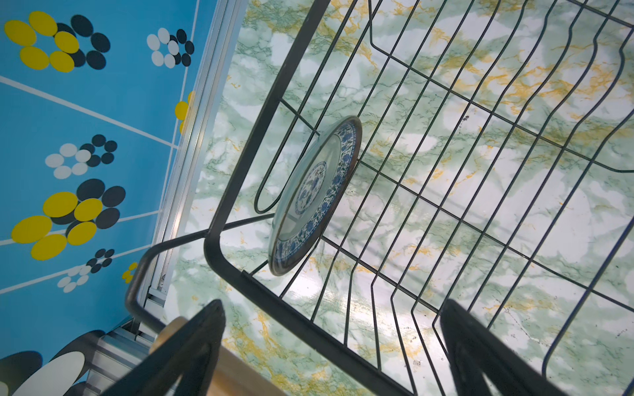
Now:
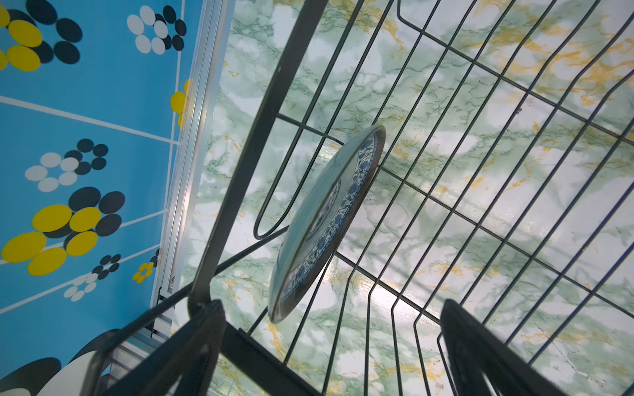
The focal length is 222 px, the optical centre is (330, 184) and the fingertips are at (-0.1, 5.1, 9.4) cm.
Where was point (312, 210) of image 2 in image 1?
[301, 179]
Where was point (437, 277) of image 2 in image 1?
[409, 258]
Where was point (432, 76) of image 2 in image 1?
[398, 89]
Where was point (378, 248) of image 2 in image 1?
[359, 235]
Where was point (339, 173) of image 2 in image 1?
[324, 153]
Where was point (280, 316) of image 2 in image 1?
[276, 272]
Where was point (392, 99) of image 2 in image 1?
[368, 108]
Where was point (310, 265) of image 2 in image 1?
[300, 243]
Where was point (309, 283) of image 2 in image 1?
[298, 259]
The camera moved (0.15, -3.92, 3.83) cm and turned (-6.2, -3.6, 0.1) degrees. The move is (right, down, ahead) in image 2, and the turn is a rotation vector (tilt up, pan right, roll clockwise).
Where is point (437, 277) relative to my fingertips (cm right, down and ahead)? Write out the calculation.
Match in image 1: (409, 258)
Lens distortion: small
With the camera's turn undone = (409, 258) rotated by (6.2, 3.6, -0.1) degrees = (423, 233)
Disparity in y = 233 - 277 = -44 px
Pixels from centre = 233 - 184 = 49 px
Depth = (focal length * move down - pixels from centre * move ahead) / disparity = (222 * (-3.92) - 49 * 3.83) / (-44) = (-870.24 - 187.67) / (-44) = -1057.91 / (-44) = 24.0 cm
Right of the camera: about 11.5 cm
Down from the camera: about 9.5 cm
Offset = (right, down, depth) - fingertips = (11.5, 9.5, 24.0) - (-0.1, 5.1, 9.4) = (11.6, 4.4, 14.6) cm
Is that point where the fingertips would close? no
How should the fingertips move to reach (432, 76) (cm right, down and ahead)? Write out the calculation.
Match in image 1: (398, 89)
Lens distortion: small, but non-square pixels can throw off triangulation
Estimated depth: about 22.1 cm
Right of the camera: about 10.1 cm
Down from the camera: about -10.0 cm
Offset = (right, down, depth) - fingertips = (10.1, -10.0, 22.1) - (-0.1, 5.1, 9.4) = (10.2, -15.1, 12.7) cm
Is that point where the fingertips would close? no
